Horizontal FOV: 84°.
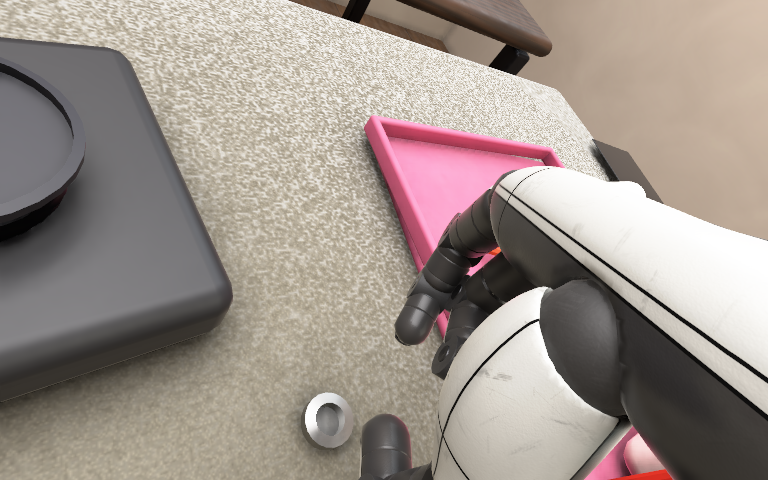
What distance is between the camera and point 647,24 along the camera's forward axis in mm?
1781

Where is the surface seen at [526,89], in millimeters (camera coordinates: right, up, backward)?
(280, 296, -844)

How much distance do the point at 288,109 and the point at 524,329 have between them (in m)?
0.398

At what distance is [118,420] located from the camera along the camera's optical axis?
0.750 ft

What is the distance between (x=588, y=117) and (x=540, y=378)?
2187mm

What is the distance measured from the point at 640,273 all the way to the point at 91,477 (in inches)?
10.09

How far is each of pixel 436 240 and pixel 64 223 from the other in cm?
29.9

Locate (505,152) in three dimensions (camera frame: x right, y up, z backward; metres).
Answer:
(0.171, 0.123, -0.604)

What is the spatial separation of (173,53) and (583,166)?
0.668 m

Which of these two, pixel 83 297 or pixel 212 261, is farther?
pixel 212 261

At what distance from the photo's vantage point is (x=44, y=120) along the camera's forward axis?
22.0 centimetres

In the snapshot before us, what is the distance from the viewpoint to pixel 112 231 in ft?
0.759

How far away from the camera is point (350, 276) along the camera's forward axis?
362 millimetres

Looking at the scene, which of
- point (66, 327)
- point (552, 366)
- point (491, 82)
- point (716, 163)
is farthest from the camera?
point (716, 163)

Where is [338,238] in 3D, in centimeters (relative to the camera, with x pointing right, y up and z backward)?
(-4.0, 0.1, -37.9)

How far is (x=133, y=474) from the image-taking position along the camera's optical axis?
0.220 metres

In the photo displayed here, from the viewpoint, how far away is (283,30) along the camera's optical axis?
520 millimetres

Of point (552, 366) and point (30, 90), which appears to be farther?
point (30, 90)

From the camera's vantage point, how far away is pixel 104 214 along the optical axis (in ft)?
0.769

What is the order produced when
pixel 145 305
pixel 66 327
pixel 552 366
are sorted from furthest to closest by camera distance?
pixel 145 305 → pixel 66 327 → pixel 552 366

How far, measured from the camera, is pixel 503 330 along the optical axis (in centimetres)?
10.4

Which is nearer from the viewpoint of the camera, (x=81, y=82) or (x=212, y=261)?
(x=212, y=261)

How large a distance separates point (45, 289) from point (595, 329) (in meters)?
0.231
